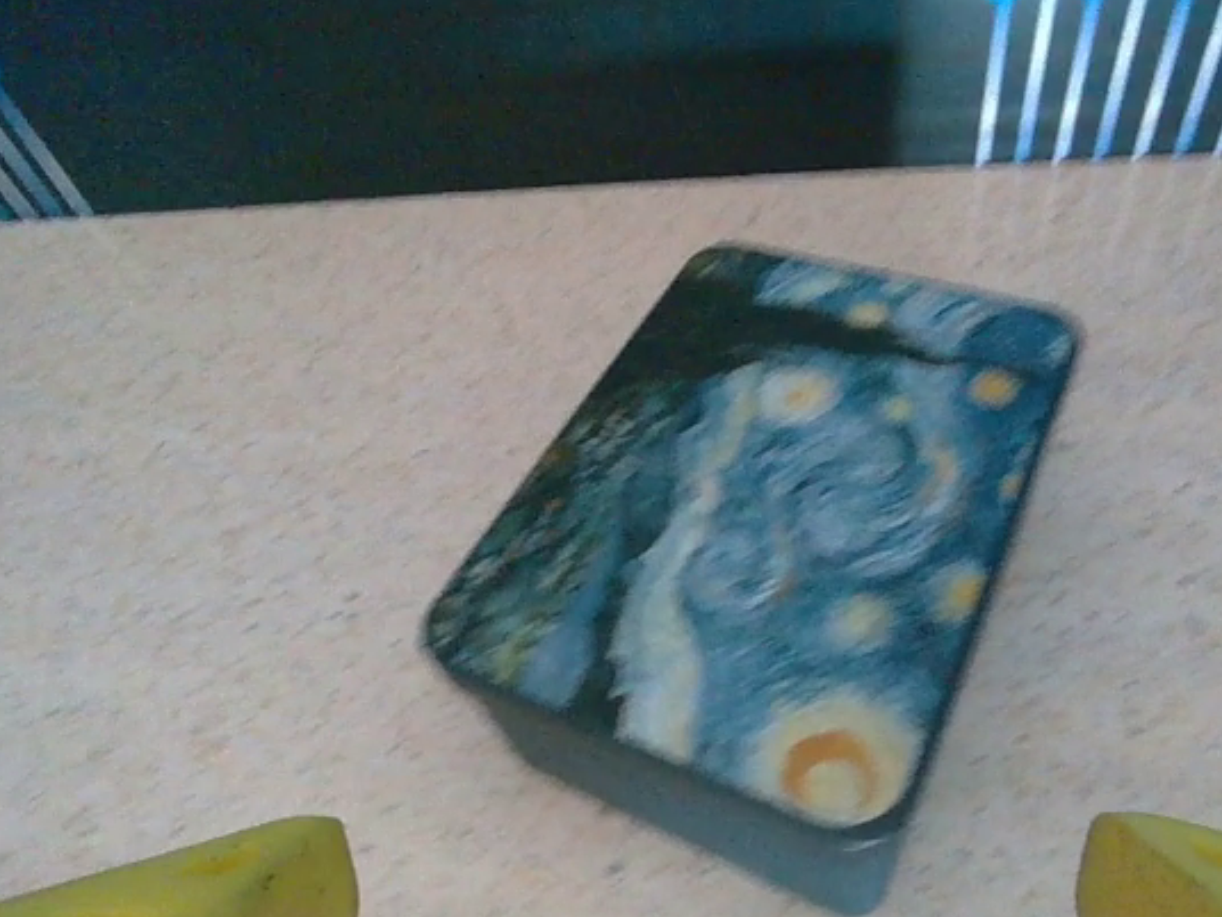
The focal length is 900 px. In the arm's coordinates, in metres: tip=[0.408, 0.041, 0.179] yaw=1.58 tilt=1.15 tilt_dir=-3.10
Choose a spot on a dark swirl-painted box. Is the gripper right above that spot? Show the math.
Dark swirl-painted box: pixel (730, 582)
Where the gripper would land: below the image
Error right in the image: about -0.003 m
Error up in the image: about 0.098 m
Image right, in the arm's axes = (cos(yaw), sin(yaw)) = (cos(1.58), sin(1.58)) = (-0.009, 1.000)
Image up, in the arm's axes = (-sin(yaw), cos(yaw)) = (-1.000, -0.009)
Move = error right * image right + error up * image up = -0.003 * (-0.009, 1.000) + 0.098 * (-1.000, -0.009) = (-0.098, -0.004) m
New position = tip + move = (0.408, 0.041) + (-0.098, -0.004) = (0.310, 0.037) m
Distance to move = sqrt((-0.098)^2 + (-0.004)^2) = 0.098 m
Lined up (within 0.02 m)? 0.098 >= 0.02, so no
